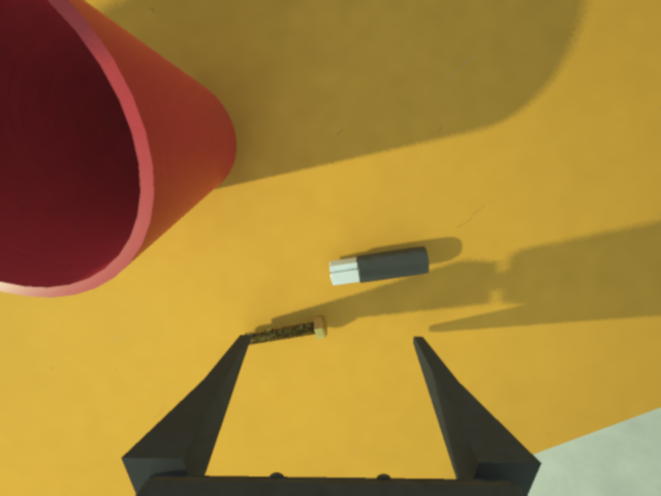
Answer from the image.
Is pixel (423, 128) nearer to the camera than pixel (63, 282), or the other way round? Pixel (63, 282).
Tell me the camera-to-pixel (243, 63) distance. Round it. 0.12 metres.
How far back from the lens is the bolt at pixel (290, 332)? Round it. 0.17 metres.
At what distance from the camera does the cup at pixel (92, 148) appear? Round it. 0.12 metres.
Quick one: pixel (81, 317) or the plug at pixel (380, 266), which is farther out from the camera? Pixel (81, 317).
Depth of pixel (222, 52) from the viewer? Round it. 0.12 metres.
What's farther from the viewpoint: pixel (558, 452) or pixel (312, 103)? Pixel (558, 452).
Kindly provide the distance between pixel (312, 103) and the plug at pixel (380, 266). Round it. 0.08 metres.
